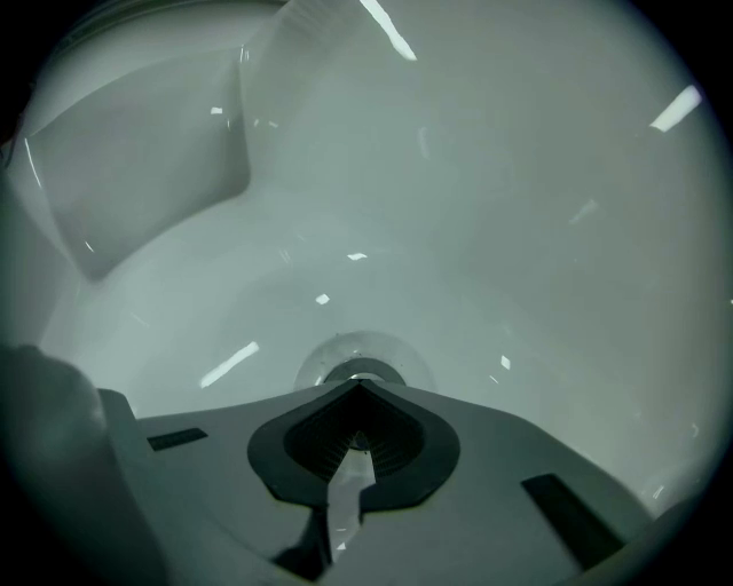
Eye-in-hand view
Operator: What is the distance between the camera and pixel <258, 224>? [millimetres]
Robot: 287 millimetres
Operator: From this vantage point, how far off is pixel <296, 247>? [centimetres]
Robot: 29.1 centimetres
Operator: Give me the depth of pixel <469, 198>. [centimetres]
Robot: 30.8 centimetres
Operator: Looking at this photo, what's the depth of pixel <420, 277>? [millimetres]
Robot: 324 millimetres
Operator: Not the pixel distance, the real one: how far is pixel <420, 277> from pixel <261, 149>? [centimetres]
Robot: 45.5 centimetres
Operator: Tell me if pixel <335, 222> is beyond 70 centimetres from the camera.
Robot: No
